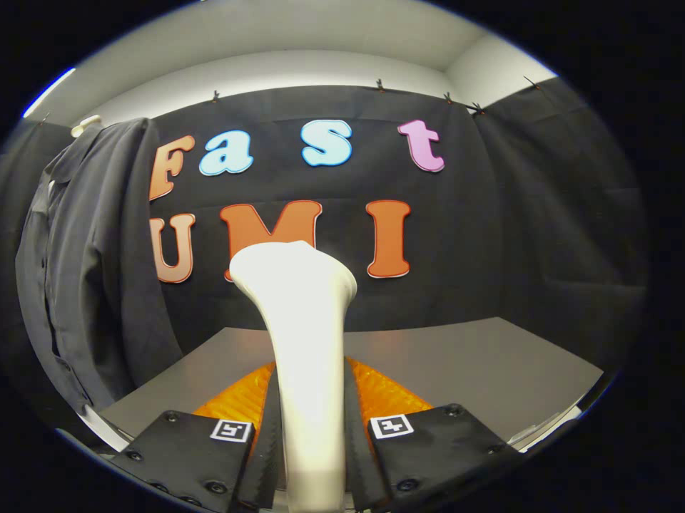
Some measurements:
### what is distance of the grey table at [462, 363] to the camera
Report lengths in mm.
261 millimeters

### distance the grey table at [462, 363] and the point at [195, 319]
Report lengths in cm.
96 centimeters

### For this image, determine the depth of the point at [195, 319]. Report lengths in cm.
80 centimeters

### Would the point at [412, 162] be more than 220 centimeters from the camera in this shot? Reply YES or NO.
NO

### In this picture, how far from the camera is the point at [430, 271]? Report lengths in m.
0.92 meters

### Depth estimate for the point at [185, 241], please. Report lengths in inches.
31 inches

